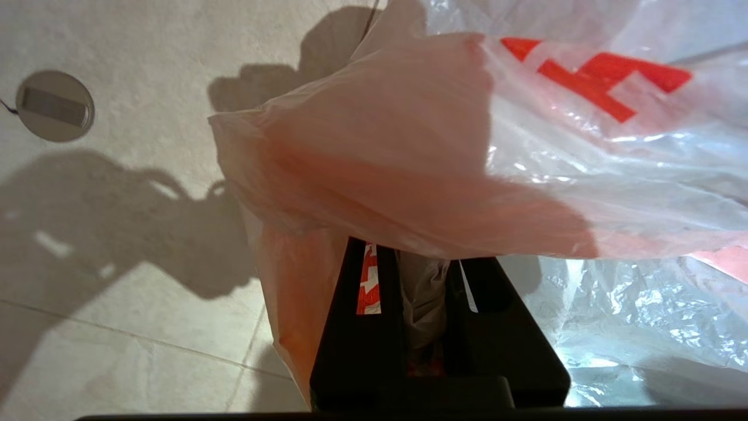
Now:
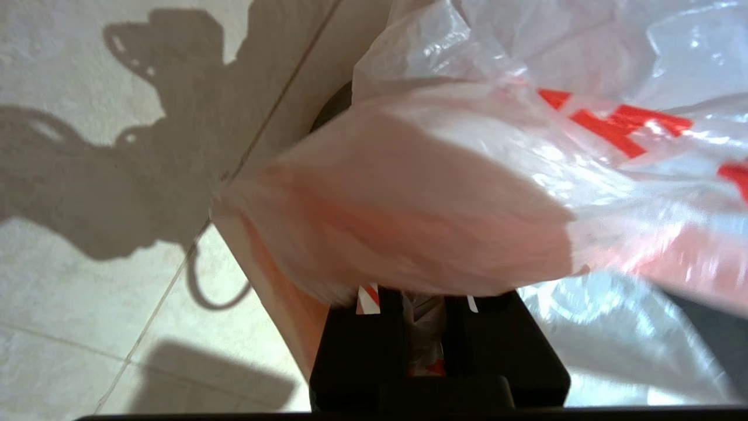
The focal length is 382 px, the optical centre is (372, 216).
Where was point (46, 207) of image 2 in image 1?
[161, 234]
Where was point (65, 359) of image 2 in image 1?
[194, 366]
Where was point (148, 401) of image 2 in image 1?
[266, 403]
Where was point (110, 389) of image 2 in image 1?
[234, 392]
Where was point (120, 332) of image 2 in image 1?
[234, 340]
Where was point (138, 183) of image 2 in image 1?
[229, 201]
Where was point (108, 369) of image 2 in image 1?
[229, 374]
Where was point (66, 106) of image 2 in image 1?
[164, 143]
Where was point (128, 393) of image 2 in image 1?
[247, 395]
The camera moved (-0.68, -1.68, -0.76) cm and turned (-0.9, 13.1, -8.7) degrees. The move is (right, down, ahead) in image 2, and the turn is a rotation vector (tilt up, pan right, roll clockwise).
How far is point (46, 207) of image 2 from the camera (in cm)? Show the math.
In image 1: (161, 234)
Lens distortion: small
Without the rotation = (161, 234) rotated by (0.9, -13.1, 8.7) degrees = (28, 185)
Shift in y = 185 - 207 = -22 px
Pixels from centre = 185 - 216 = -31 px
Depth = (focal length * move down - pixels from centre * move ahead) / shift = (382 * (-1.68) - (-31) * (-0.76)) / (-22) = (-641.76 - 23.56) / (-22) = -665.32 / (-22) = 30.2 cm
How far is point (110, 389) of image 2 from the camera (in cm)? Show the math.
In image 1: (234, 392)
Lens distortion: small
Without the rotation = (234, 392) rotated by (0.9, -13.1, 8.7) degrees = (97, 374)
Shift in y = 374 - 389 = -15 px
Pixels from centre = 374 - 216 = 158 px
Depth = (focal length * move down - pixels from centre * move ahead) / shift = (382 * (-1.68) - 158 * (-0.76)) / (-15) = (-641.76 - (-120.08)) / (-15) = -521.68 / (-15) = 34.8 cm
